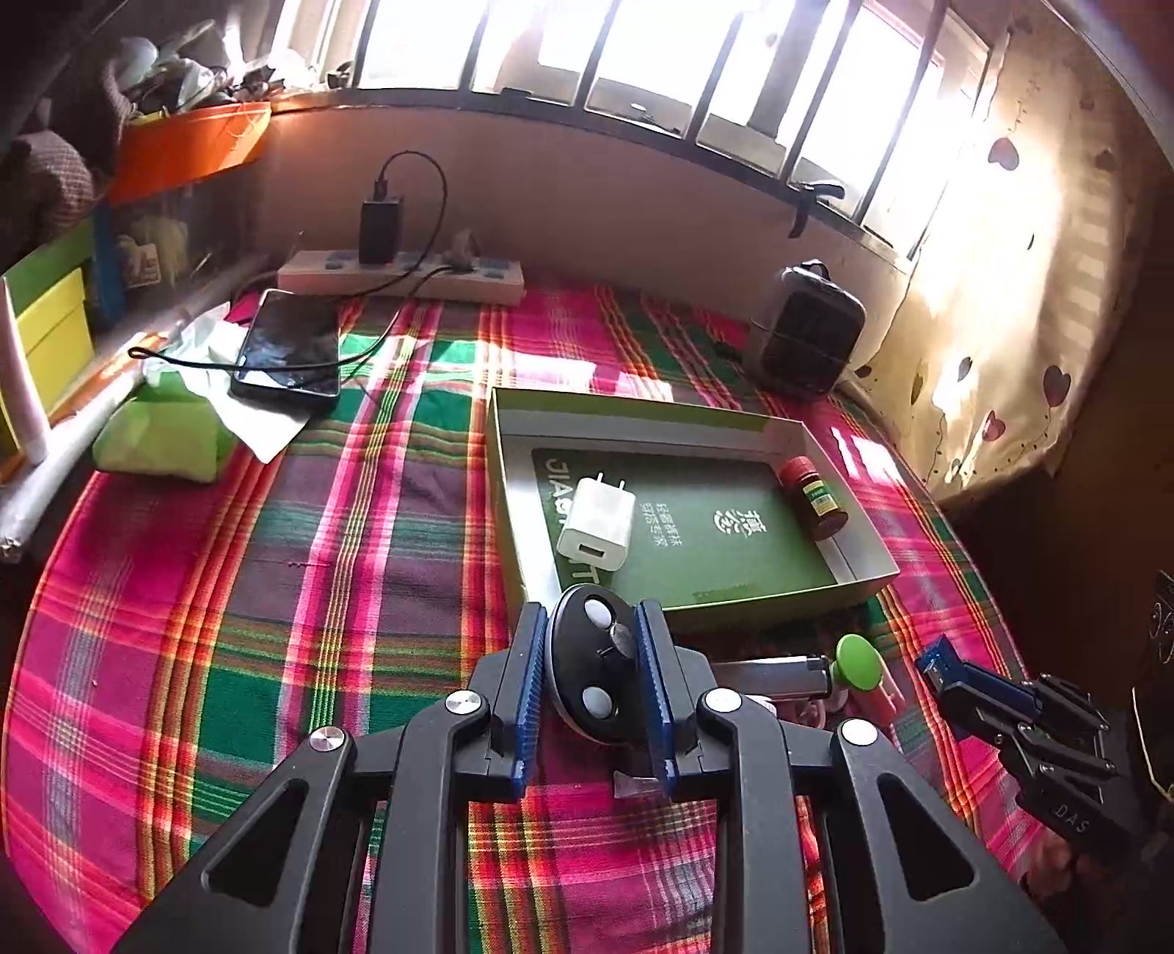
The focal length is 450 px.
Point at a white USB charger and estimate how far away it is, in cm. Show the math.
Position in the image: (596, 531)
Edge pixels: (570, 510), (630, 532)
Span in the image = √((630 - 570)² + (532 - 510)²) = 64 px
Actual span ≈ 3.1 cm
Depth = focal length × actual span / span in the image = 450 × 3.1 / 64 = 21.8 cm
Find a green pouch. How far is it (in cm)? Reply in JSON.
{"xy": [202, 442], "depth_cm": 17.0}
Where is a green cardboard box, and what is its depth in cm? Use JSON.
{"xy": [719, 548], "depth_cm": 26.1}
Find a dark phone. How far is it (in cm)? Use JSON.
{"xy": [295, 329], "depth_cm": 27.2}
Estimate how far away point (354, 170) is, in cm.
38.4
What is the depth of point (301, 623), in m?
0.16
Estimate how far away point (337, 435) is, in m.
0.24
